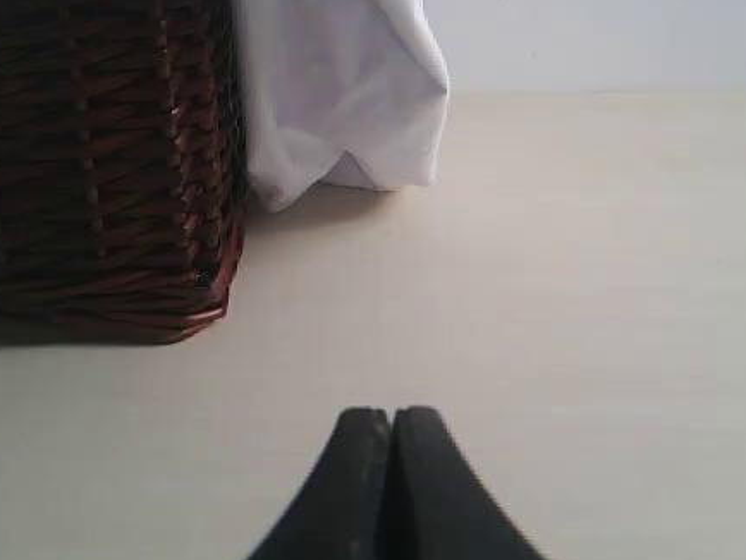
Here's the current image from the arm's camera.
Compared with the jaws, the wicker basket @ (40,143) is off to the left.
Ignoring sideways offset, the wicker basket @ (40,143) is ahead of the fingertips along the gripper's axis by 24.2 centimeters.
